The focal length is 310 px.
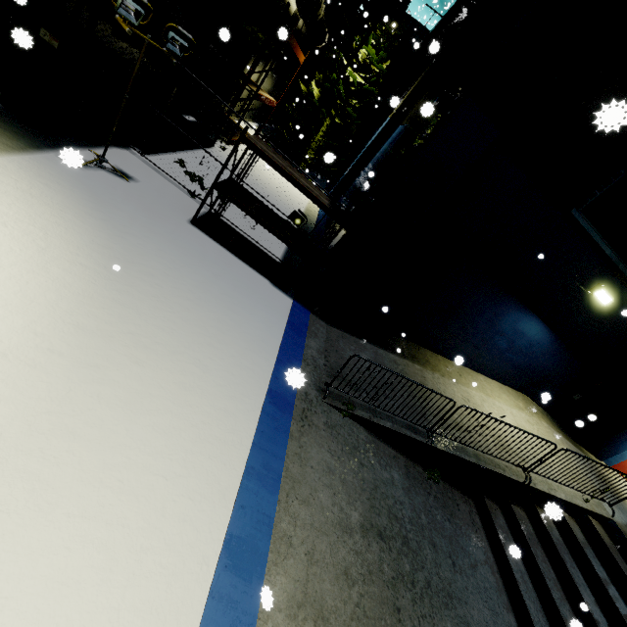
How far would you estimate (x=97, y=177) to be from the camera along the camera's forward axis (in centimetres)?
562

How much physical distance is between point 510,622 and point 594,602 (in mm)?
1784

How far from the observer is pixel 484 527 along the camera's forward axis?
5.91 m

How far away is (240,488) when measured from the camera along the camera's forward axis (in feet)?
11.2

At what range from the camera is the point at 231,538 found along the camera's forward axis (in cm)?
303

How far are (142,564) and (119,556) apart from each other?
195 mm

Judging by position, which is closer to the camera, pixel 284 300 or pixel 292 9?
pixel 284 300

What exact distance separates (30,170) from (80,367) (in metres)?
3.54

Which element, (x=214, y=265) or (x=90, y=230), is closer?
(x=90, y=230)

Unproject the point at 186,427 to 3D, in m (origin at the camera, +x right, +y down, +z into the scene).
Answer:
(-1.42, 1.27, 3.50)

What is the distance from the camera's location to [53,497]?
243 centimetres

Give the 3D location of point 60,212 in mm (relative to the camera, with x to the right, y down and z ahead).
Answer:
(-3610, -1445, 4469)

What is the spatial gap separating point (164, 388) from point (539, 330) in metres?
9.03

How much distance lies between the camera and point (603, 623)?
4957 millimetres

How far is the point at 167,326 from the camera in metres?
4.30

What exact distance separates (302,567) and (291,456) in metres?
1.18

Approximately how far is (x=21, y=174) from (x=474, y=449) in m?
8.68

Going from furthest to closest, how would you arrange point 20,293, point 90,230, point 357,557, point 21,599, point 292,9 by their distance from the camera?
1. point 292,9
2. point 90,230
3. point 357,557
4. point 20,293
5. point 21,599

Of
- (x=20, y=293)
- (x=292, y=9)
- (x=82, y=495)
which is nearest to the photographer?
(x=82, y=495)

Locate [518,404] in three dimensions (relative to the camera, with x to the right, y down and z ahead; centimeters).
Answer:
(571, 252, 872)

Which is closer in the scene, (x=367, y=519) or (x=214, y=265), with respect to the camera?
(x=367, y=519)

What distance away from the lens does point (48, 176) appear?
4.82 metres

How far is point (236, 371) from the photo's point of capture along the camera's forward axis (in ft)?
15.0
